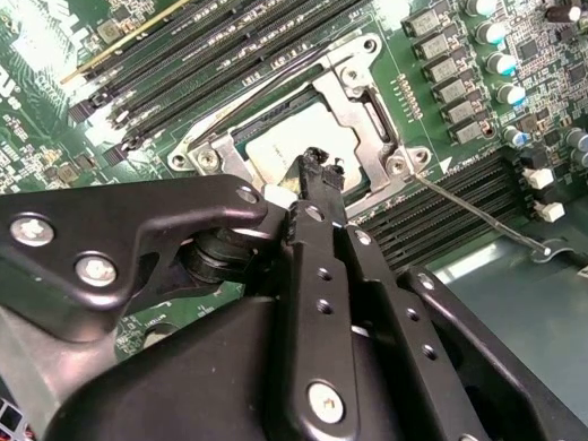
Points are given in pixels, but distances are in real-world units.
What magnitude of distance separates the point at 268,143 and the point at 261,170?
0.49 inches

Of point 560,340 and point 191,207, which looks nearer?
point 191,207

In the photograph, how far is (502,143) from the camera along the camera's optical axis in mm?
207

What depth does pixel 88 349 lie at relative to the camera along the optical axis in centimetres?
6.9

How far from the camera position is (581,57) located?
19.3cm

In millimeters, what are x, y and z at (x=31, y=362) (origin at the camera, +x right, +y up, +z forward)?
(-39, -21, 65)

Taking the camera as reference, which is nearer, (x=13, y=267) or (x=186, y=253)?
(x=13, y=267)

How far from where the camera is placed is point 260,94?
0.165 m

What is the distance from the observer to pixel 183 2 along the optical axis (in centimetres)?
16.5

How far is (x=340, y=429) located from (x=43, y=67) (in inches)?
6.93

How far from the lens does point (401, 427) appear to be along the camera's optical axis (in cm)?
7.5

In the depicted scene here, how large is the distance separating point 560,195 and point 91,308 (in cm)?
22.8

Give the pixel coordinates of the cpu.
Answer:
(299, 149)

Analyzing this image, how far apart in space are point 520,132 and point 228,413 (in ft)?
0.609

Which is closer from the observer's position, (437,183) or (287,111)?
(287,111)

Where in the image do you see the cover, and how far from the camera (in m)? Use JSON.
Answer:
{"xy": [354, 111], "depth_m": 0.186}

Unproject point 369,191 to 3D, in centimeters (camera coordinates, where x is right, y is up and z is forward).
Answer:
(3.4, 1.3, 20.7)

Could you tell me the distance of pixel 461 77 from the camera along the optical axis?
18.9cm

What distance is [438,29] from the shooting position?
179 mm

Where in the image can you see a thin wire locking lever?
[480,212]
